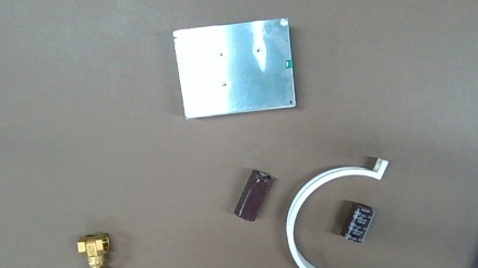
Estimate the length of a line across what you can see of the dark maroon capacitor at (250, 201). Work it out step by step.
Real size ~ 6.4 cm
Edges: (243, 218), (264, 172)
Size in the image = sqrt((264 - 243)**2 + (218 - 172)**2) = 51 px
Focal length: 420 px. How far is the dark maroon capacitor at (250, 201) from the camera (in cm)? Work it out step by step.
Depth = focal length * real size / size in the image = 420 * 6.4 / 51 = 52.7 cm
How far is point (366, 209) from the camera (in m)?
0.537
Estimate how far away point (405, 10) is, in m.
0.506
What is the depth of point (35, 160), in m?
0.546
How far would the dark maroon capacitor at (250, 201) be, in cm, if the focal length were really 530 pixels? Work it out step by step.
Depth = focal length * real size / size in the image = 530 * 6.4 / 51 = 66.5 cm
